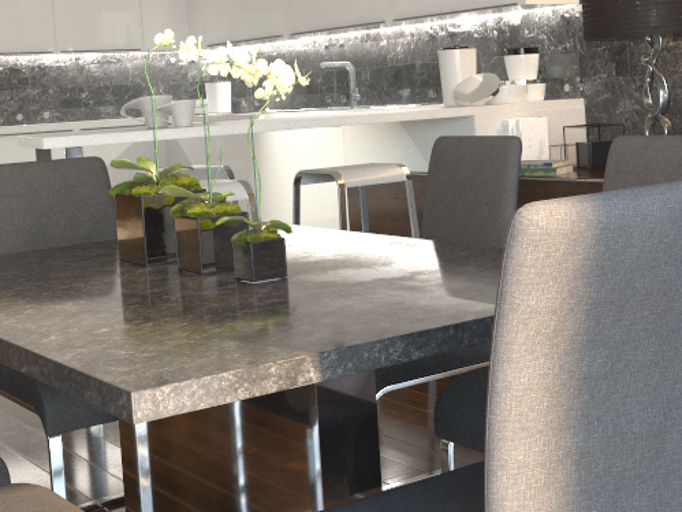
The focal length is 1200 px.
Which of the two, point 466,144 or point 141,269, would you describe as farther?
point 466,144

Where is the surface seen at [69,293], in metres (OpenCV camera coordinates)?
(-0.50, 0.07, 2.32)

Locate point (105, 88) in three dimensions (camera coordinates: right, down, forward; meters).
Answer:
(-1.67, -1.20, 8.74)

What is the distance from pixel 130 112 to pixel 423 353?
7401 mm

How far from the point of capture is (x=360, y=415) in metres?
2.11

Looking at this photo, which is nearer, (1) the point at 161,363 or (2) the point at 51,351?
(1) the point at 161,363

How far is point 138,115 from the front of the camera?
888 cm

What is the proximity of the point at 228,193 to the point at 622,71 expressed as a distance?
11.7 ft

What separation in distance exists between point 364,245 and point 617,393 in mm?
1232

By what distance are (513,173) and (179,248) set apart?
969 mm

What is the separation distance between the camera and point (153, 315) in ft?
6.62

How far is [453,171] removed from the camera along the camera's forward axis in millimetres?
3246

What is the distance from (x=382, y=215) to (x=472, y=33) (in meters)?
1.15

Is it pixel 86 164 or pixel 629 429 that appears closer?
pixel 629 429

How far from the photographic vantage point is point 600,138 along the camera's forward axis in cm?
579

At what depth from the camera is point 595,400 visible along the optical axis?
59.1 inches

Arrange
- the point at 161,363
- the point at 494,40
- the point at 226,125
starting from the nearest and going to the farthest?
the point at 161,363
the point at 226,125
the point at 494,40

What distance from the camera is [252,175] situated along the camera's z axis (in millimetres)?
7383

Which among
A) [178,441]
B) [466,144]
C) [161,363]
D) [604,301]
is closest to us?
[604,301]

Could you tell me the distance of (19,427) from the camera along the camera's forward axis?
14.5ft

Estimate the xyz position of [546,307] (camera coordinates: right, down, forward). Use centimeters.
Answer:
(24, 6, 142)

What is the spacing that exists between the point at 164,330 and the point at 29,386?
1.17 m

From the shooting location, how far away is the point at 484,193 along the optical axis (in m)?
3.12
